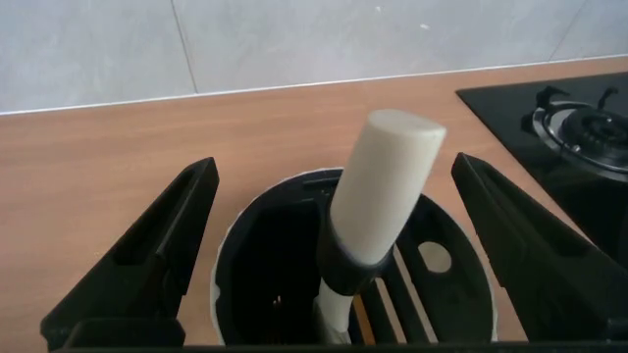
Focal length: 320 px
The distance from the camera to the point at x=200, y=113 is 22.2 inches.
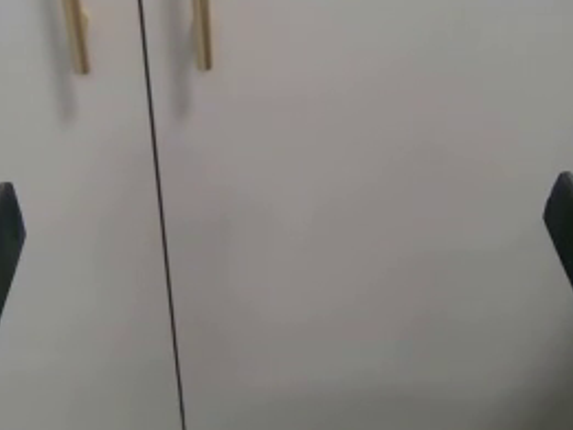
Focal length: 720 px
The distance from the camera to the point at x=527, y=156 is 22.7 inches.
